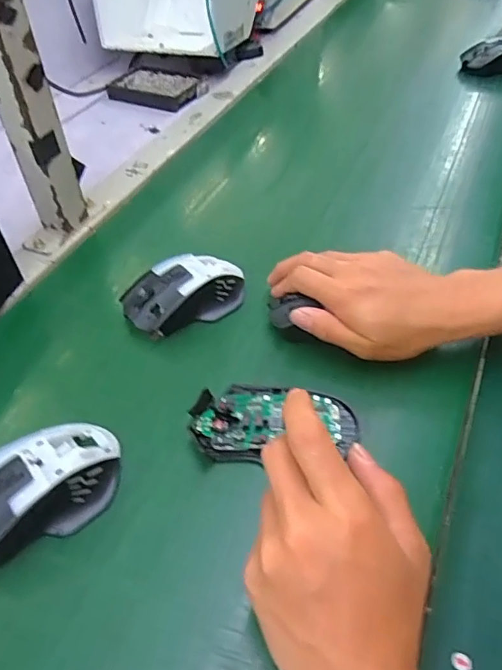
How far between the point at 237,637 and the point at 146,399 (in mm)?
185

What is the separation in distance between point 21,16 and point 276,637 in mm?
483

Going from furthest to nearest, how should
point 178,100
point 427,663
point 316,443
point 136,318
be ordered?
point 178,100
point 136,318
point 427,663
point 316,443

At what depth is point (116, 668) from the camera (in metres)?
0.271

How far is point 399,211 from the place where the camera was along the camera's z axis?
0.568 metres

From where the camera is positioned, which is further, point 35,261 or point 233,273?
point 35,261

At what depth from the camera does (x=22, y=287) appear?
19.23 inches

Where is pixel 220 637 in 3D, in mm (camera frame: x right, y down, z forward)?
(-17, 165, 281)

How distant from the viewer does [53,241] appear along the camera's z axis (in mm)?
541

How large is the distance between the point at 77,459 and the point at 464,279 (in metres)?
0.302

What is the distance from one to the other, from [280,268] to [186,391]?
5.38 inches

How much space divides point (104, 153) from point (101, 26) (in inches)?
12.17

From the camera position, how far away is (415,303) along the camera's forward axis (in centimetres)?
37.9

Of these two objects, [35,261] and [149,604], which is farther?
[35,261]

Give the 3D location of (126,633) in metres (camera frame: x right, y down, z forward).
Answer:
(-0.069, 0.165, 0.282)

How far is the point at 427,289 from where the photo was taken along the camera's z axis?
1.258 feet

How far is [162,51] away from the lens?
821 millimetres

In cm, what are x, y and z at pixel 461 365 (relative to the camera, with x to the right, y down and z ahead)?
(16.5, 2.4, 41.1)

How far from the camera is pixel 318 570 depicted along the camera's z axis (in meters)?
0.222

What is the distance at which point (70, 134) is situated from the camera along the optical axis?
2.437ft

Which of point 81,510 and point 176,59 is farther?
point 176,59

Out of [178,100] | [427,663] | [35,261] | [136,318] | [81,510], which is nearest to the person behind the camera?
[427,663]

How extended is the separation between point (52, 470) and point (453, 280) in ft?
1.021
